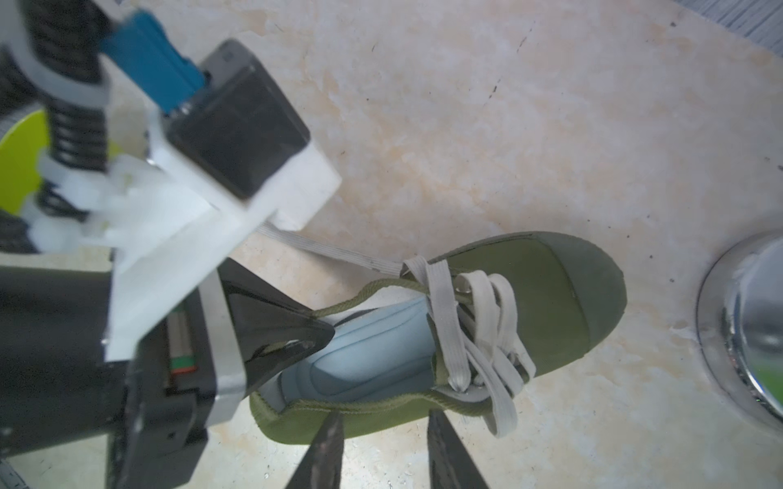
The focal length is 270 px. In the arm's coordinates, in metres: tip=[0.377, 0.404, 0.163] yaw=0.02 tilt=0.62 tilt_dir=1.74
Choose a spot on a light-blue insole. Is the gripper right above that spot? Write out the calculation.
Light-blue insole: pixel (363, 357)
Spot straight below the gripper: (405, 344)
Offset right in the picture ≈ -0.029 m
Offset up in the picture ≈ -0.003 m
Picture right, in the arm's axes = (cos(yaw), sin(yaw)) = (cos(0.02), sin(0.02)) = (1.000, 0.020)
Picture up, in the arm's axes = (-sin(yaw), cos(yaw)) = (-0.020, 1.000)
Move = offset right * picture right + offset up * picture up = -0.029 * (1.000, 0.020) + (-0.003) * (-0.020, 1.000) = (-0.029, -0.004) m
Goal = tip + move = (0.377, 0.404) + (-0.029, -0.004) = (0.348, 0.400) m
Length of the move = sqrt((-0.029)^2 + (-0.004)^2) = 0.029 m
Lined up (within 0.02 m)? 0.029 >= 0.02, so no
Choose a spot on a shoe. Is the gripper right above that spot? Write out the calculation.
Shoe: pixel (482, 316)
Spot straight below the gripper: (405, 344)
Offset right in the picture ≈ 0.043 m
Offset up in the picture ≈ 0.029 m
Picture right, in the arm's axes = (cos(yaw), sin(yaw)) = (cos(0.02), sin(0.02)) = (1.000, 0.020)
Picture up, in the arm's axes = (-sin(yaw), cos(yaw)) = (-0.020, 1.000)
Move = offset right * picture right + offset up * picture up = 0.043 * (1.000, 0.020) + 0.029 * (-0.020, 1.000) = (0.042, 0.030) m
Goal = tip + move = (0.377, 0.404) + (0.042, 0.030) = (0.419, 0.434) m
Length of the move = sqrt(0.042^2 + 0.030^2) = 0.052 m
Lined up (within 0.02 m)? 0.052 >= 0.02, so no
